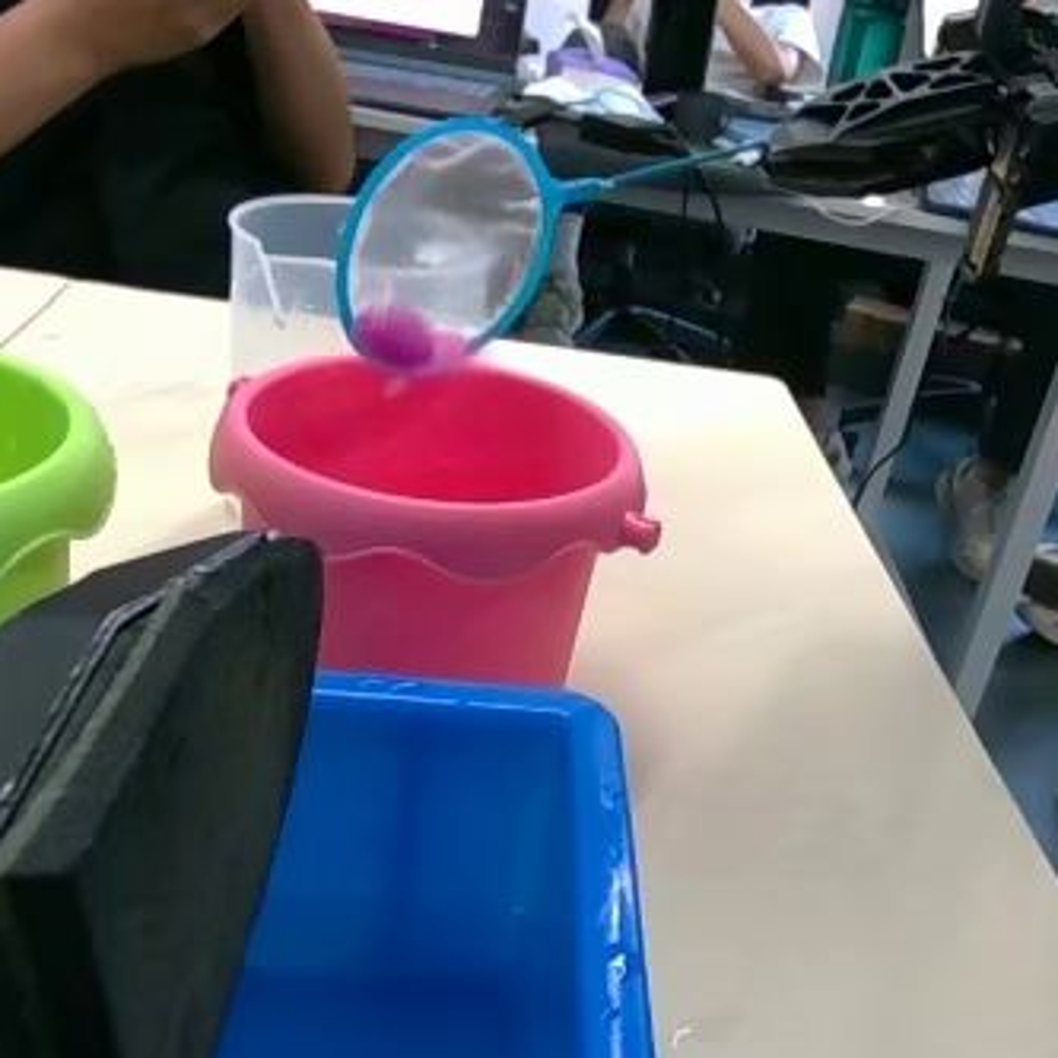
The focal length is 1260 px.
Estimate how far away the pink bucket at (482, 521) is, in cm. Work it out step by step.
Actual size ≈ 11.1 cm
Edge pixels: (242, 502), (656, 536)
Size in the image = √((656 − 242)² + (536 − 502)²) = 415 px
Distance = focal length × actual size ÷ size in the image = 1260 × 11.1 ÷ 415 = 33.7 cm
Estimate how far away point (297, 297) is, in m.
0.466
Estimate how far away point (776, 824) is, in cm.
37.9
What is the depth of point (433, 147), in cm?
36.6
